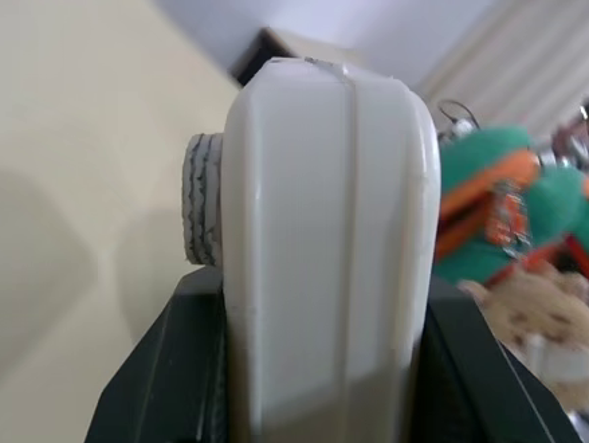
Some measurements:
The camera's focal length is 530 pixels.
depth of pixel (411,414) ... 2.8 inches
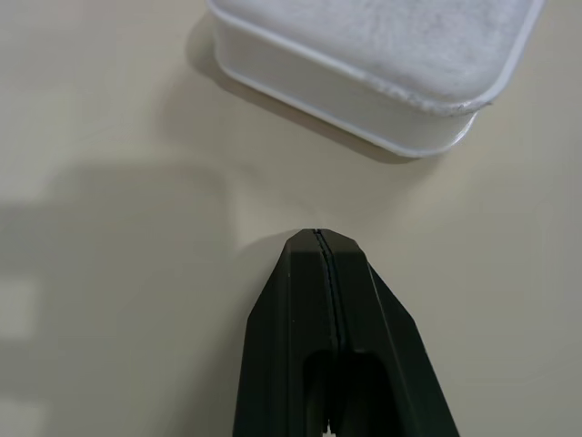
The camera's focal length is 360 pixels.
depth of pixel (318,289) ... 2.6 inches
